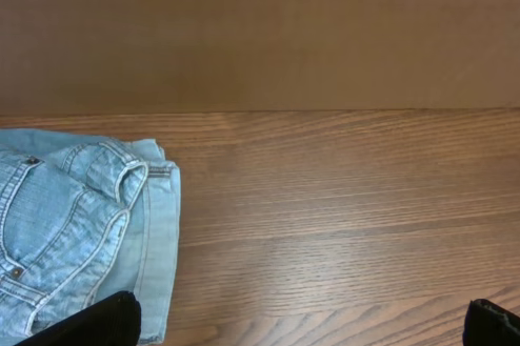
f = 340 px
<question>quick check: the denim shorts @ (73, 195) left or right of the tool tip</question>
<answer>Left.</answer>
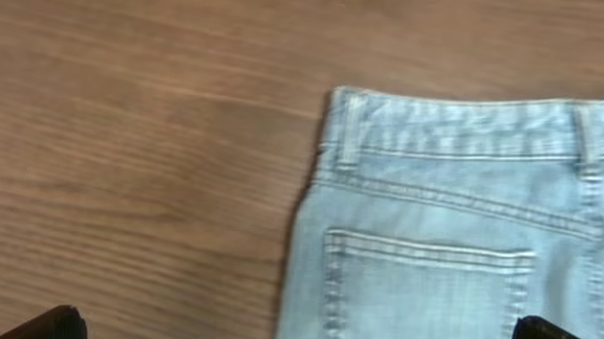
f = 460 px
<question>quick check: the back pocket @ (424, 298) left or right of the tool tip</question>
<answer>Right.</answer>
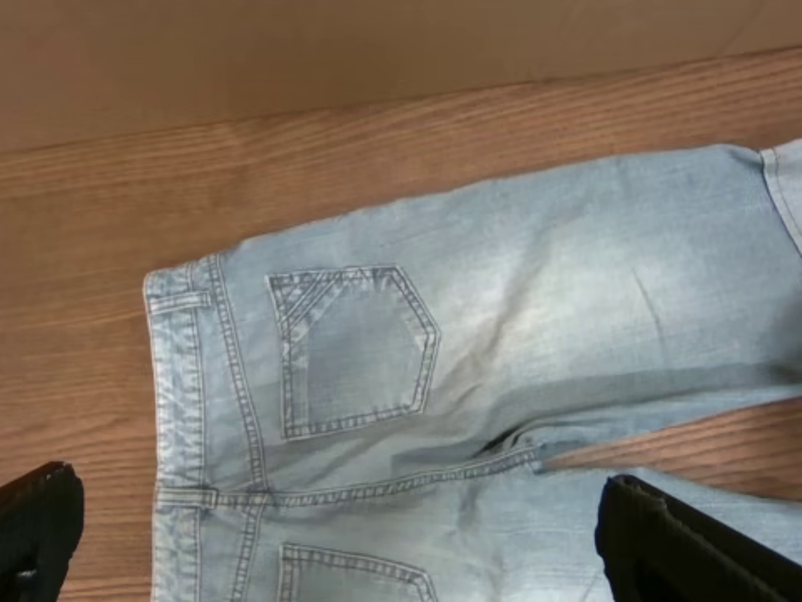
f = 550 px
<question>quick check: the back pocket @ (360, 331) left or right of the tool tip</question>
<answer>Right.</answer>
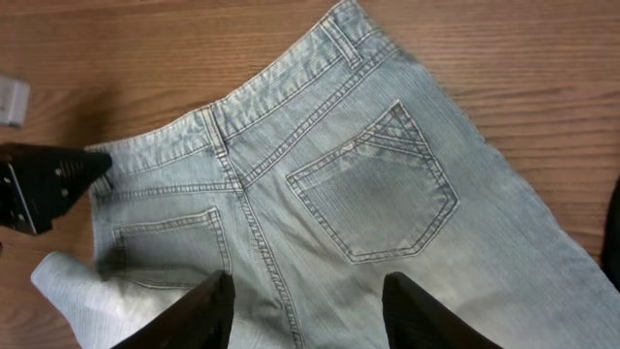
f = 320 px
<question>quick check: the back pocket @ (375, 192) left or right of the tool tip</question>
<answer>Right.</answer>
